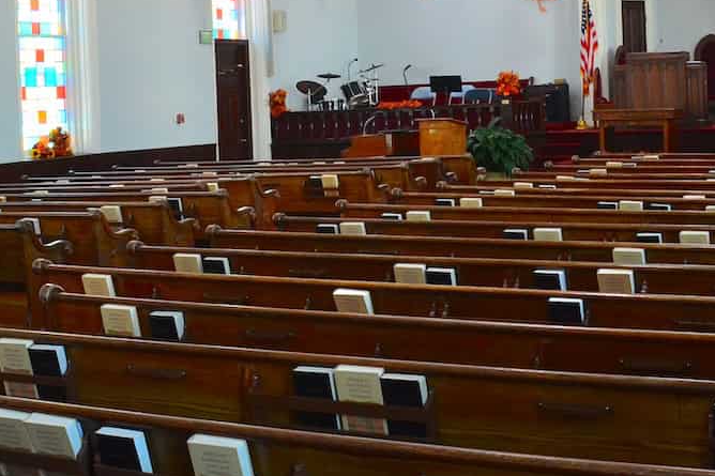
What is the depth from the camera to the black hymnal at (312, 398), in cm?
302.5
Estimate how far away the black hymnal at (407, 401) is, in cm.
286.7
